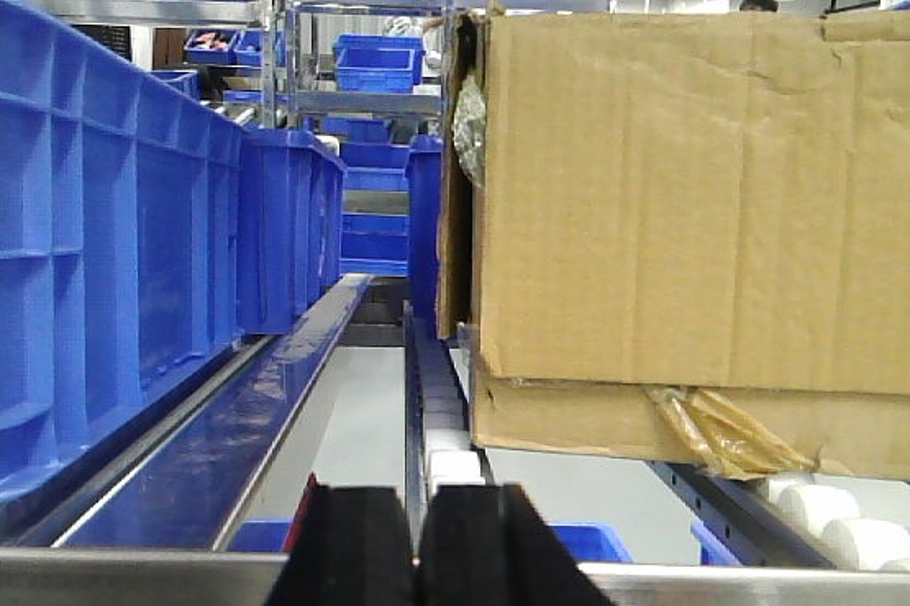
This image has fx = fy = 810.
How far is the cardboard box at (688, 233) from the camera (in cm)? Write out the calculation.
Actual size: about 18.5 cm
Edges: (688, 17), (688, 461)
Size in the image = 461 - 17 = 444 px
Distance from the camera = focal length * actual size / size in the image = 810 * 18.5 / 444 = 33.8 cm
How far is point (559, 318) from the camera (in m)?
0.345
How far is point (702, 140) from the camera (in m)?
0.333
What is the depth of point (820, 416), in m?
0.342
